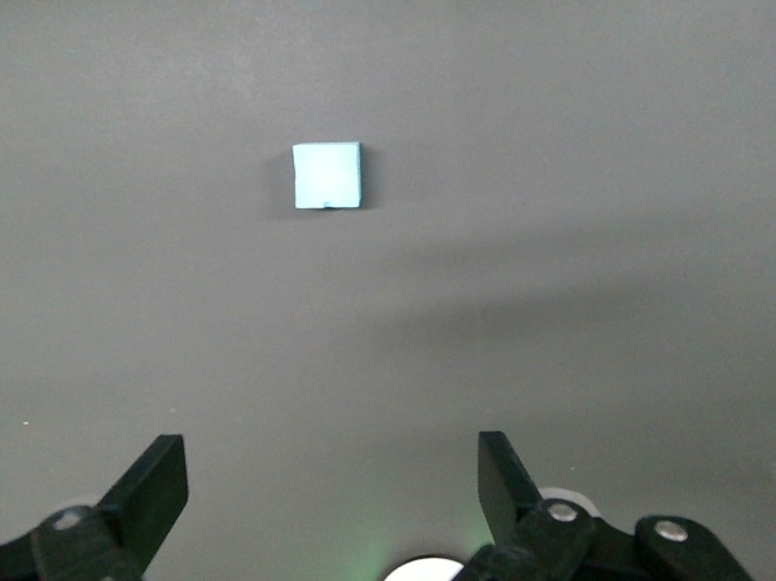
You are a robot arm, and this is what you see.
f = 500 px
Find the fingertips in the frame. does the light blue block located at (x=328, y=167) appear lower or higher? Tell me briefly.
The light blue block located at (x=328, y=167) is higher in the frame.

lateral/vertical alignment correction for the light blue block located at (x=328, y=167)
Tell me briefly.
1 inch to the left and 5 inches up.

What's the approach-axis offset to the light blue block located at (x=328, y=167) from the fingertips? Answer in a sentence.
I'd say 13 inches.

